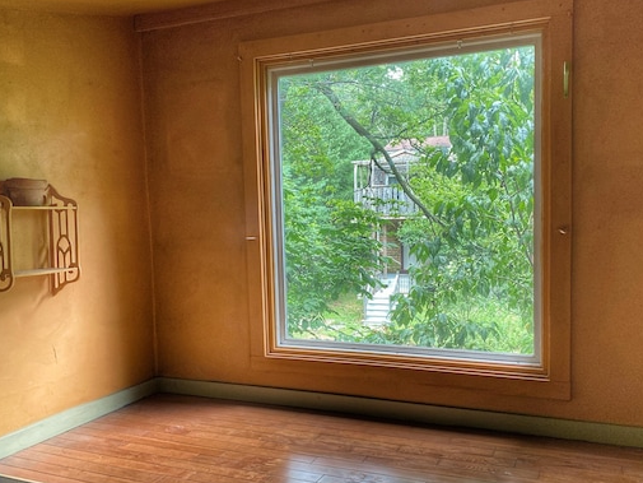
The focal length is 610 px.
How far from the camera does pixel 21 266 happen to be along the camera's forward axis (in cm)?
326

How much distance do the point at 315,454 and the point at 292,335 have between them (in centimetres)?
101

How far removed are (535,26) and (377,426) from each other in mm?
2253

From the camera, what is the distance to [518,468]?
9.14ft

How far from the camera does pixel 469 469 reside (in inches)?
110

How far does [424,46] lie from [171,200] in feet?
6.19

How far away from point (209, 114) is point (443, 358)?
209cm

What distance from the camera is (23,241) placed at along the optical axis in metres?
3.28

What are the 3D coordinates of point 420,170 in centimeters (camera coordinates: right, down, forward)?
(56, -40, 349)

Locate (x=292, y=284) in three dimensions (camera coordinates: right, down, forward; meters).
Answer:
(-0.19, 0.28, 3.89)

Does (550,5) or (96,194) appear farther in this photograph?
(96,194)

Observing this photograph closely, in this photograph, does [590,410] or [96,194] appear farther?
[96,194]

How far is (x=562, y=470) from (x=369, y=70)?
234 centimetres

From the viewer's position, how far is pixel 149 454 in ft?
10.1

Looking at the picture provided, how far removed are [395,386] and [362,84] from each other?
1.76 metres

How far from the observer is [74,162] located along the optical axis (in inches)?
142

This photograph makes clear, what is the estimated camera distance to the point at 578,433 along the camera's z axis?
3103 mm

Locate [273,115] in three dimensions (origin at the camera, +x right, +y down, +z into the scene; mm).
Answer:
(-301, -781, 3818)

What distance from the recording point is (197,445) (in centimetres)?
317

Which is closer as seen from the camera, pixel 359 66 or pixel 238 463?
pixel 238 463

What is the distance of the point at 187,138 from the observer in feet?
13.1
